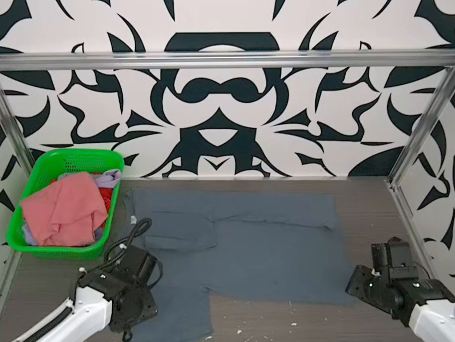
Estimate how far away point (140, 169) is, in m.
1.261
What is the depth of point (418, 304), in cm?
56.8
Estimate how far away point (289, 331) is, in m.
0.910
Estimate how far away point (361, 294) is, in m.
0.772
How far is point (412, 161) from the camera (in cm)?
118.9
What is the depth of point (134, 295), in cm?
65.1
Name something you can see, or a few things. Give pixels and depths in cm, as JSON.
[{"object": "aluminium frame corner post", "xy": [404, 163], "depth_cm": 120.2}]
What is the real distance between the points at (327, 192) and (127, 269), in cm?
81.1
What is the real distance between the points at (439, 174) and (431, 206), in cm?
10.0
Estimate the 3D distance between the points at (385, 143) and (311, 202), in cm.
29.4
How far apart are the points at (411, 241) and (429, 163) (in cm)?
23.5
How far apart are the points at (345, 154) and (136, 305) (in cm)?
85.1
